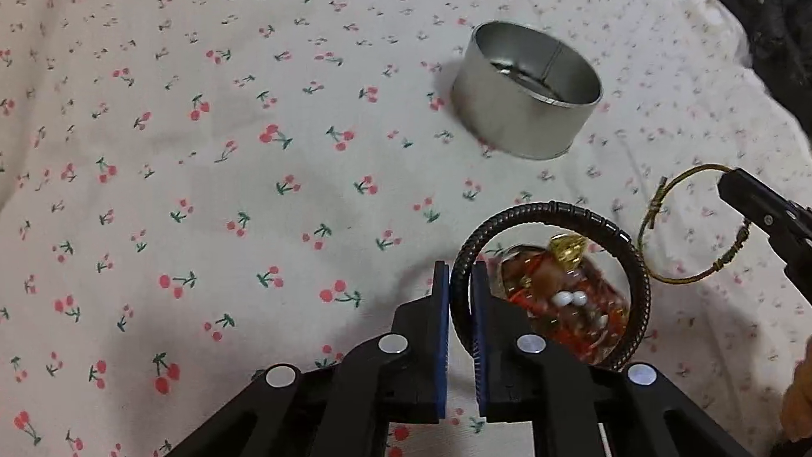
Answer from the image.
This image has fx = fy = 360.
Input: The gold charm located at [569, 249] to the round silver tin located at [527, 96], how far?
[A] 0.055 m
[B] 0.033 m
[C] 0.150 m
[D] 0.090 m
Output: D
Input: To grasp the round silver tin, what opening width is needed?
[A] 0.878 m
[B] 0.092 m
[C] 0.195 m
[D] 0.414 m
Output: B
